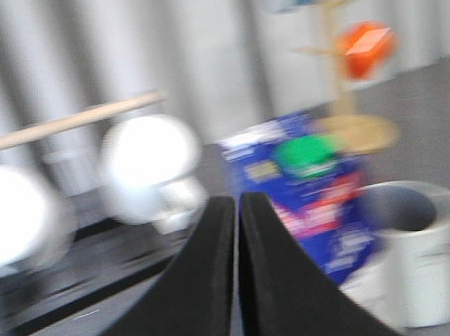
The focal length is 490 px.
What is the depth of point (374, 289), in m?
0.357
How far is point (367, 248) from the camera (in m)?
0.332
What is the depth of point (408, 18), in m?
0.961
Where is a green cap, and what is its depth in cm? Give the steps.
Location: (306, 156)
Endpoints: (275, 157), (333, 157)
Size in the image = 333 - 275 = 58 px
Real size ≈ 3.6 cm
Distance from the camera = focal length · real size / size in the image = 490 · 3.6 / 58 = 30.4 cm
